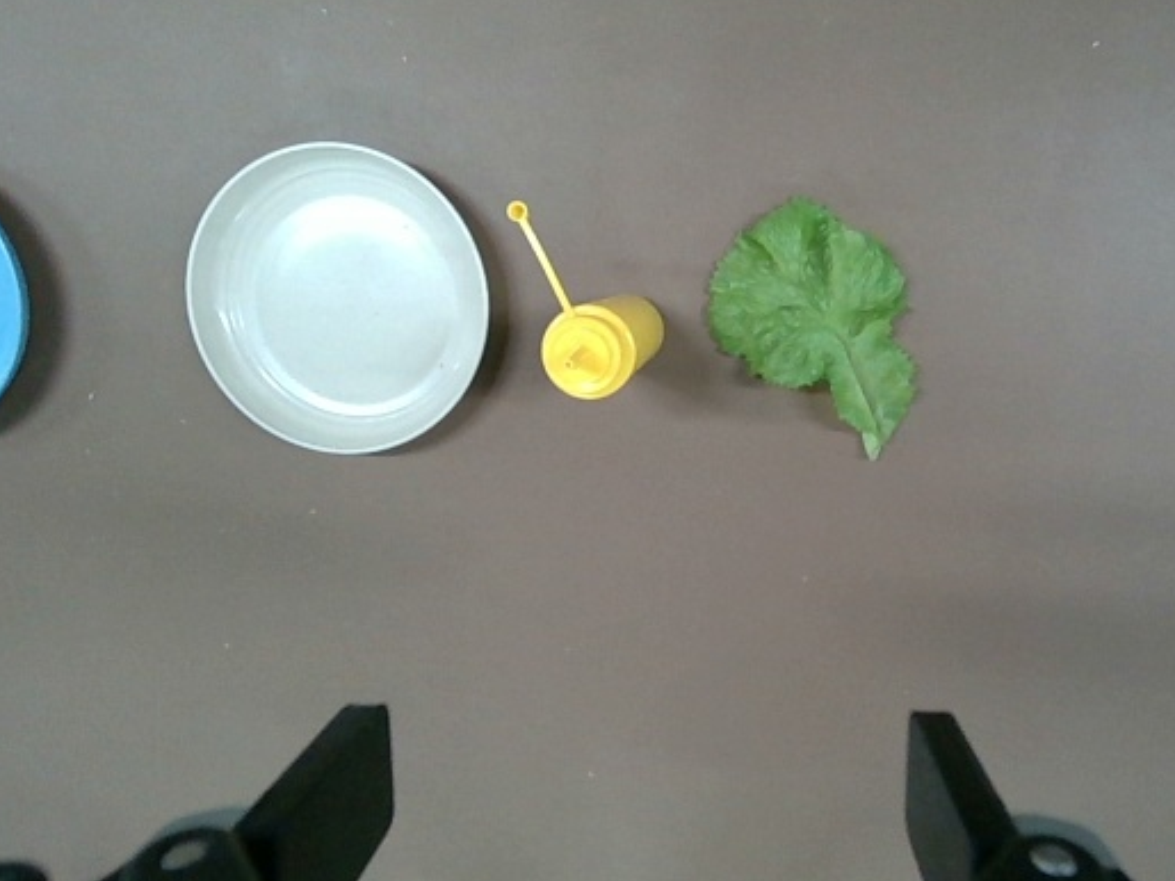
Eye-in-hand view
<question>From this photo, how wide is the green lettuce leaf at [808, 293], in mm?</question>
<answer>144mm</answer>
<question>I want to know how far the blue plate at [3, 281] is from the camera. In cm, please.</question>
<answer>57.9cm</answer>
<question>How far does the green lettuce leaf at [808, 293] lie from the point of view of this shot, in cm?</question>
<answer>56.0cm</answer>
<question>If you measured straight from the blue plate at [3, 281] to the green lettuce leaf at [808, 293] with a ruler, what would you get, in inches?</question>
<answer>20.9in</answer>
